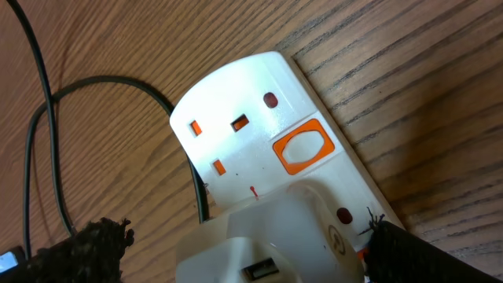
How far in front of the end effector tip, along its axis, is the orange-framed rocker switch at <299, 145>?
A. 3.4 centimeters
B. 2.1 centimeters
B. 2.1 centimeters
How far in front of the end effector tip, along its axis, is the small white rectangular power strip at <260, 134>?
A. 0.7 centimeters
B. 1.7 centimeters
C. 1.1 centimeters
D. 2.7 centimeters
D. 2.7 centimeters
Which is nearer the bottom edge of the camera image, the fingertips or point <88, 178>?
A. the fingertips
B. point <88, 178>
A. the fingertips
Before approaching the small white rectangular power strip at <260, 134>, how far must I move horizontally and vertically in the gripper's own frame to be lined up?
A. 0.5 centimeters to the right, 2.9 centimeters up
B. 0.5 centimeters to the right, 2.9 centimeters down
A. 0.5 centimeters to the right, 2.9 centimeters up
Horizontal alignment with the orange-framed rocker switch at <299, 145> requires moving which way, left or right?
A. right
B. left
A. right
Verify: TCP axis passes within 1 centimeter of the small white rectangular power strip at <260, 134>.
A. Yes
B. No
B. No
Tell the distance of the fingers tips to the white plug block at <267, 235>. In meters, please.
0.017 meters.
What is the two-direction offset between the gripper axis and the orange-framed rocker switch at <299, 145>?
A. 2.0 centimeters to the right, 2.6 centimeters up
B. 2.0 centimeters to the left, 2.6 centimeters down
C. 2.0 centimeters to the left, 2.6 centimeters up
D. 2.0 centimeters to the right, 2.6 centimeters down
A. 2.0 centimeters to the right, 2.6 centimeters up
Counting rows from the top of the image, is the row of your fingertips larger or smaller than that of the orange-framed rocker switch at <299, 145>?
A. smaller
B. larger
B. larger
